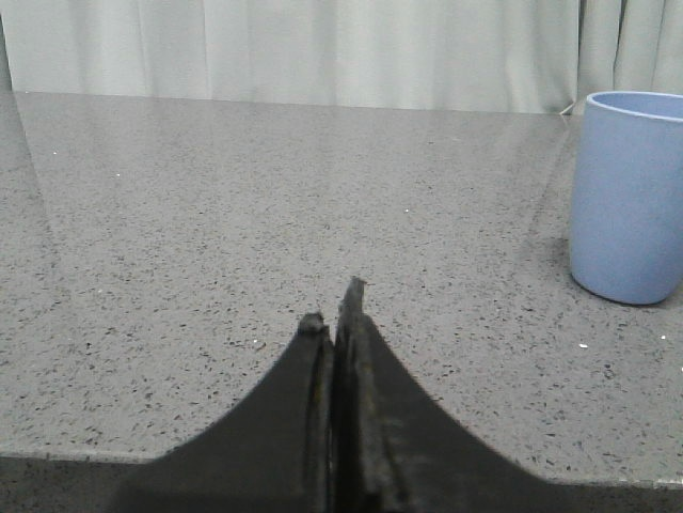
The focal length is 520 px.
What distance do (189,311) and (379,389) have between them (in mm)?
210

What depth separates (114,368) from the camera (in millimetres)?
232

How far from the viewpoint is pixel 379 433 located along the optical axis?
0.234ft

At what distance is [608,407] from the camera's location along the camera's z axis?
219mm

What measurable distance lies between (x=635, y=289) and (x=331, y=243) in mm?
181

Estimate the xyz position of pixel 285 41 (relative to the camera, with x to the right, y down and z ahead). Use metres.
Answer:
(-0.079, -0.266, 0.729)

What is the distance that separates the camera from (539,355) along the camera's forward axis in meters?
0.250

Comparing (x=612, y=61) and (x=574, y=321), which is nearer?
(x=574, y=321)

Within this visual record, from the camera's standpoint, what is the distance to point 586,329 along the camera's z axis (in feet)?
0.890

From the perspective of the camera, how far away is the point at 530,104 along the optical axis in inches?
30.10

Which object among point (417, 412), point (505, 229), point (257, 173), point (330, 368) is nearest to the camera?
point (417, 412)

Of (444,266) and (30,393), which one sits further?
(444,266)

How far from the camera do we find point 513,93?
760 millimetres

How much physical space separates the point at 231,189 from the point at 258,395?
37.3 centimetres

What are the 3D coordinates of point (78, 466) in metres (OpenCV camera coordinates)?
(-0.094, 0.083, 0.187)

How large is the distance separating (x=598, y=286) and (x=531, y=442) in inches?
5.18

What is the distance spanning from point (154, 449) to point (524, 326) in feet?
0.604

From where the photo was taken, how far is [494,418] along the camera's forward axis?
0.694 ft

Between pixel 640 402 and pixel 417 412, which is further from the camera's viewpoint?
pixel 640 402

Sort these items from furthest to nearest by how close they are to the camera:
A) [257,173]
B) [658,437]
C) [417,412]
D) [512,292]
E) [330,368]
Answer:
[257,173]
[512,292]
[658,437]
[330,368]
[417,412]

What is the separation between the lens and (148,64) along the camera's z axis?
0.755m

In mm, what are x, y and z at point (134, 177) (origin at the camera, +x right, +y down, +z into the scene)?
(-181, -48, 460)

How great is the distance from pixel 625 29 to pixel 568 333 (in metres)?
0.616
